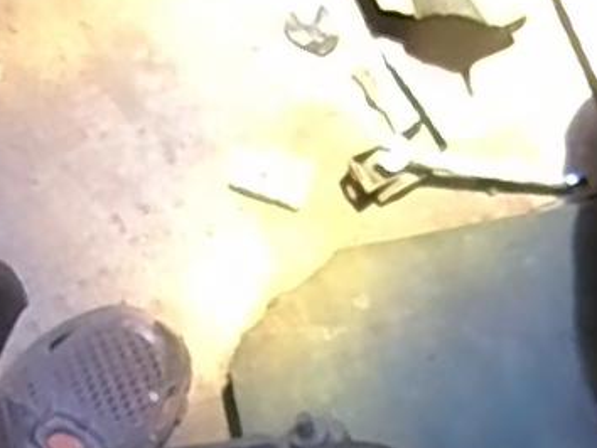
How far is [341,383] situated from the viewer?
0.635 m

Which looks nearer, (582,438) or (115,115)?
(582,438)

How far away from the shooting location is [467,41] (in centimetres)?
73.2

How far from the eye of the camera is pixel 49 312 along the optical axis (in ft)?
2.220

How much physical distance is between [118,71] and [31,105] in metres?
0.067

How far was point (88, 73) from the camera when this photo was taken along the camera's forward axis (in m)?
0.724

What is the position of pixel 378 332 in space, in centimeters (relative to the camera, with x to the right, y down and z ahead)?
(5.1, 7.0, 64.8)

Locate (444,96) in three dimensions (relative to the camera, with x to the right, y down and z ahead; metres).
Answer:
(0.106, -0.092, 0.742)

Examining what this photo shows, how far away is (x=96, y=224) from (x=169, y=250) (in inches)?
2.09

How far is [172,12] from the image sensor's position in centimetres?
74.2

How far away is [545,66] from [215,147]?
0.826 feet

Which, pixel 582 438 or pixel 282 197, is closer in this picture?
pixel 582 438

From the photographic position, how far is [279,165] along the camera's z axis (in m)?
0.713

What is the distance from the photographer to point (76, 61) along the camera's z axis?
0.725 metres

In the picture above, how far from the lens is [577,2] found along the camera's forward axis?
2.509 feet

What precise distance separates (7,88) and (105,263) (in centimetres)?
14.7

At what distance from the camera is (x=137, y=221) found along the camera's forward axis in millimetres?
698

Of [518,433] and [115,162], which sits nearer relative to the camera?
[518,433]

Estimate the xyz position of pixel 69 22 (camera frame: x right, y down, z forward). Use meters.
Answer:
(-0.166, -0.146, 0.736)

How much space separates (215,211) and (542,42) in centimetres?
27.5

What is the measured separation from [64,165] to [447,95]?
0.280 meters
